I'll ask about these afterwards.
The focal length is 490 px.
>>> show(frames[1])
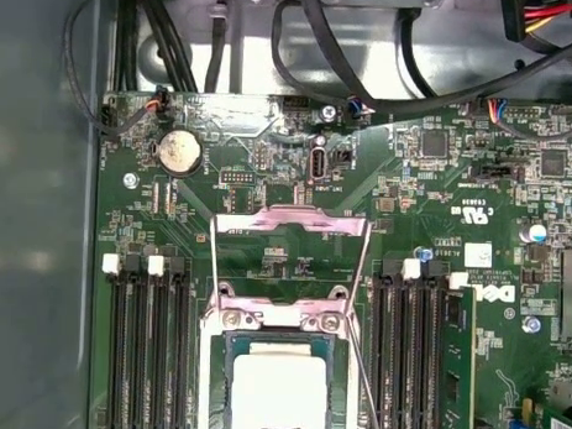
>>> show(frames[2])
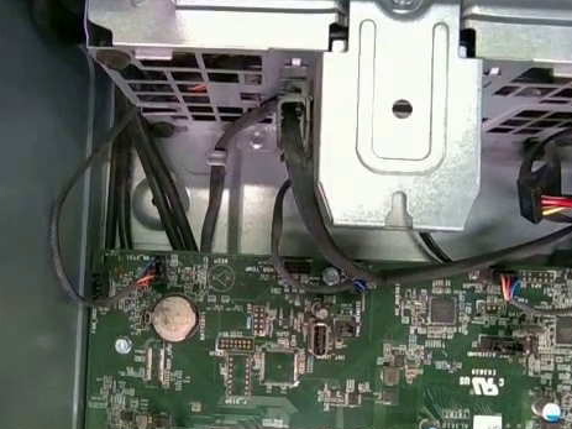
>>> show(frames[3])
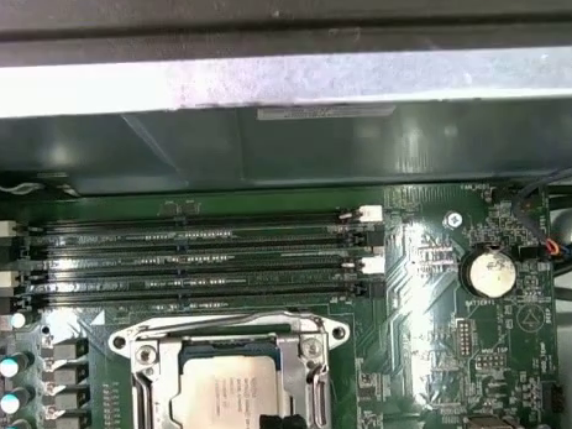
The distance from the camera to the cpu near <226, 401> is 19.7 cm.
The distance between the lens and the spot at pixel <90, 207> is 20.6 cm.
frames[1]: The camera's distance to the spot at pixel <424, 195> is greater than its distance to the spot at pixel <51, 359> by 5.4 cm.
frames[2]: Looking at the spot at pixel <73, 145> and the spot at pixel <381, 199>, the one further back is the spot at pixel <73, 145>.
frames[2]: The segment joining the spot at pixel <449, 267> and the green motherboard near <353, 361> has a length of 6.0 cm.
